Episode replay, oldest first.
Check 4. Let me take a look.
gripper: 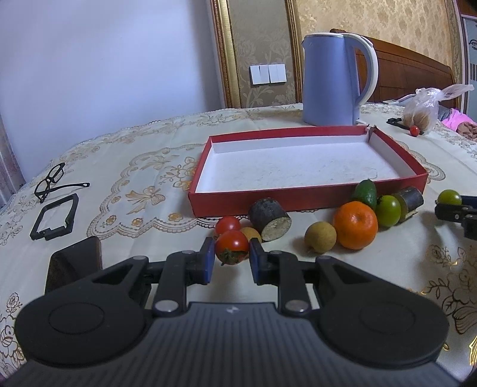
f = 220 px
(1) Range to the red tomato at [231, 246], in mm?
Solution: 141 millimetres
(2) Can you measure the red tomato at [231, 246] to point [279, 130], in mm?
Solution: 288 millimetres
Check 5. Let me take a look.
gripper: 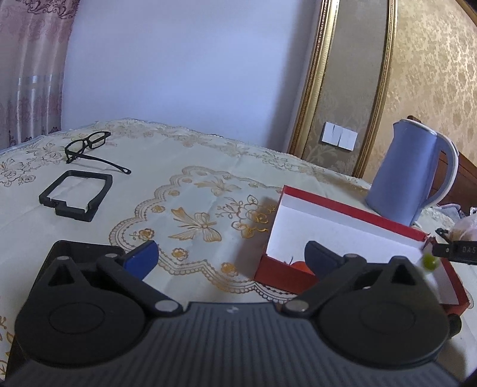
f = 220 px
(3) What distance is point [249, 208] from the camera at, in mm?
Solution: 324 millimetres
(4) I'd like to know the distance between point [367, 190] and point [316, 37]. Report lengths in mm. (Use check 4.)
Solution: 396 millimetres
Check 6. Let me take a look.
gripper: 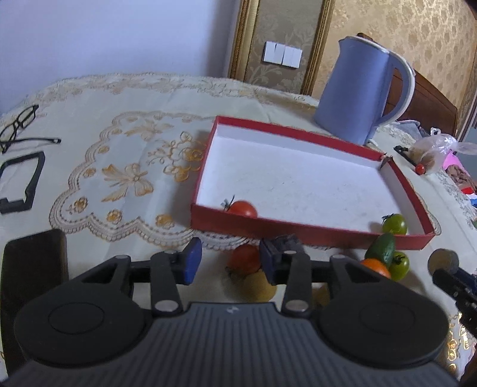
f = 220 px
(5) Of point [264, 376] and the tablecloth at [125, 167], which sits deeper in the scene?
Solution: the tablecloth at [125, 167]
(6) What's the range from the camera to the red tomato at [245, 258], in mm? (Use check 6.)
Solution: 158 millimetres
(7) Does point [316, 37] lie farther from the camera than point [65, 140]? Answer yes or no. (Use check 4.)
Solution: no
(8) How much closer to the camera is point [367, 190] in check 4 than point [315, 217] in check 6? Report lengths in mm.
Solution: 46 millimetres
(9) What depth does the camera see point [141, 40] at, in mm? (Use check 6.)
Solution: 687 millimetres
